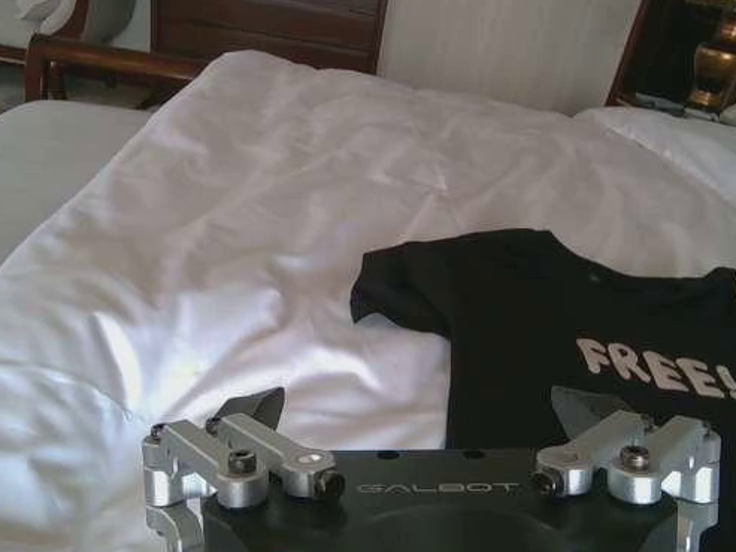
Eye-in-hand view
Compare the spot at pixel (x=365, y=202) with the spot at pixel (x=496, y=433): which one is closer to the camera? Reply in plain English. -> The closer one is the spot at pixel (x=496, y=433).
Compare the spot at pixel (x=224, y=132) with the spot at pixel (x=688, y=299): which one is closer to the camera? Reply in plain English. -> The closer one is the spot at pixel (x=688, y=299).
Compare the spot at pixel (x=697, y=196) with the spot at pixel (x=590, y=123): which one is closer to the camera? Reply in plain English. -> The closer one is the spot at pixel (x=697, y=196).
